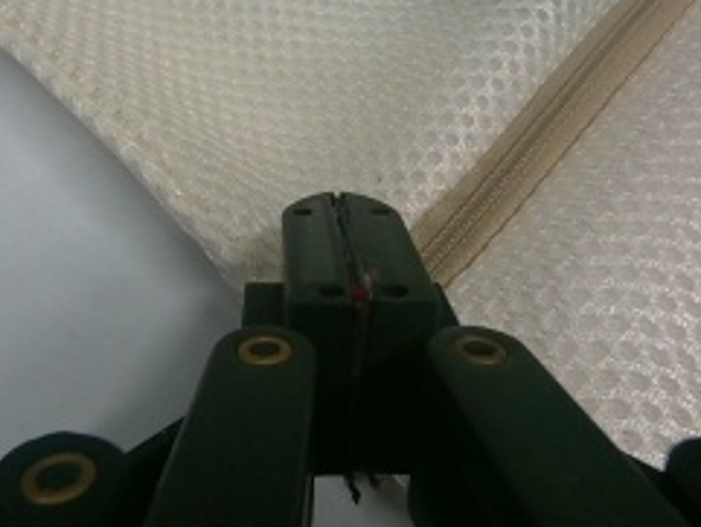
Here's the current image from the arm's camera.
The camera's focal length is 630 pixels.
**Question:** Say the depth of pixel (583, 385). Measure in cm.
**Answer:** approx. 9.9 cm

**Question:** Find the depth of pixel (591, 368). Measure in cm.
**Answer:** approx. 10.0 cm

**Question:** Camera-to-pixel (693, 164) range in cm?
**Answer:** approx. 12.4 cm

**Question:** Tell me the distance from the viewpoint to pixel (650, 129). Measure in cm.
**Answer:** approx. 12.9 cm

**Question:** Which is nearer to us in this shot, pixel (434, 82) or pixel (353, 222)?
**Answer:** pixel (353, 222)

